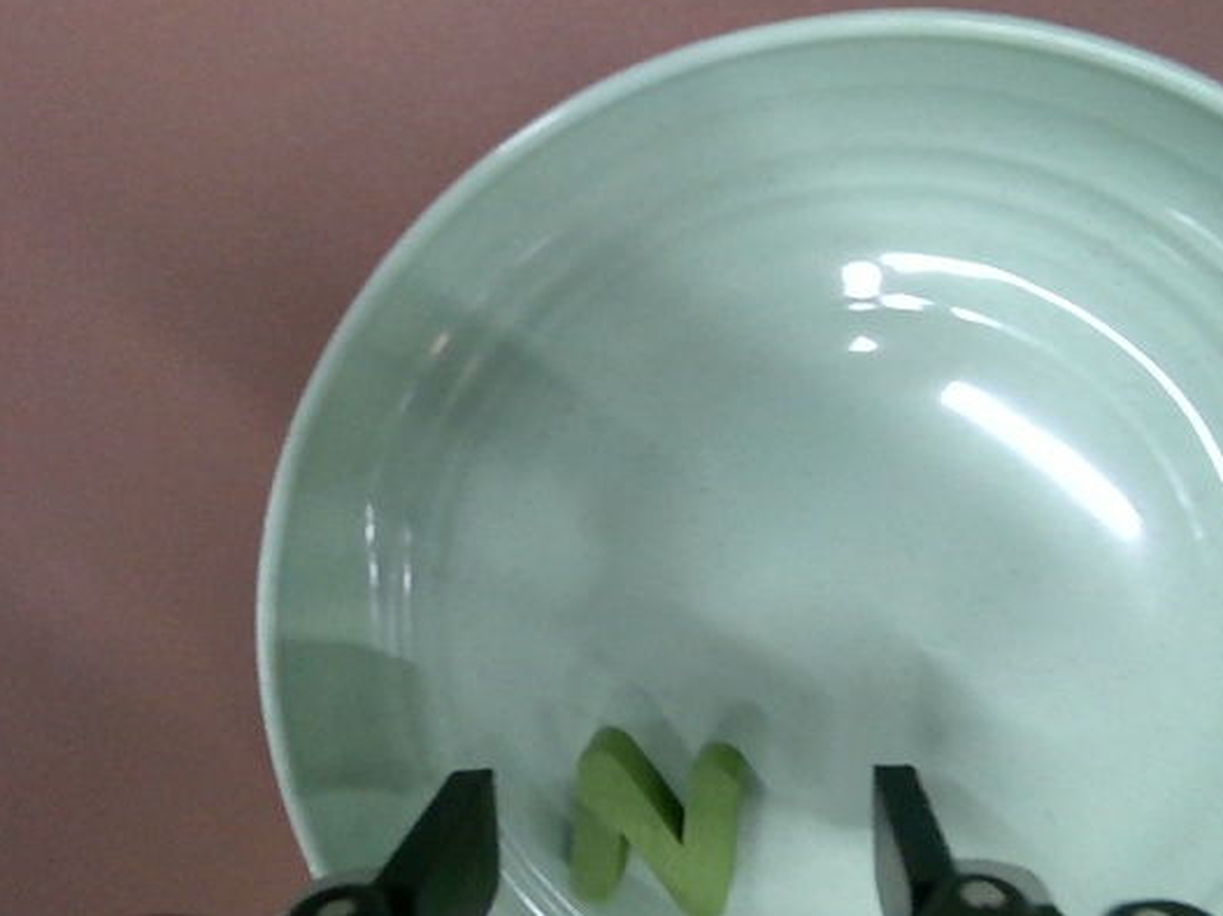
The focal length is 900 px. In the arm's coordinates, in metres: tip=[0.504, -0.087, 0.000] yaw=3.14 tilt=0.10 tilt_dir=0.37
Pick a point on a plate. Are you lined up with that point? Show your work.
Plate: pixel (924, 496)
Where the gripper would land: (683, 803)
Offset right in the image ≈ 0.042 m
Offset up in the image ≈ 0.056 m
Image right, in the arm's axes = (cos(yaw), sin(yaw)) = (cos(3.14), sin(3.14)) = (-1.000, 0.002)
Image up, in the arm's axes = (-sin(yaw), cos(yaw)) = (-0.002, -1.000)
Move = offset right × image right + offset up × image up = 0.042 × (-1.000, 0.002) + 0.056 × (-0.002, -1.000) = (-0.042, -0.056) m
New position = tip + move = (0.504, -0.087) + (-0.042, -0.056) = (0.462, -0.143) m
Distance to move = √((-0.042)² + (-0.056)²) = 0.070 m
Lined up (within 0.02 m)? 0.070 ≥ 0.02, so no
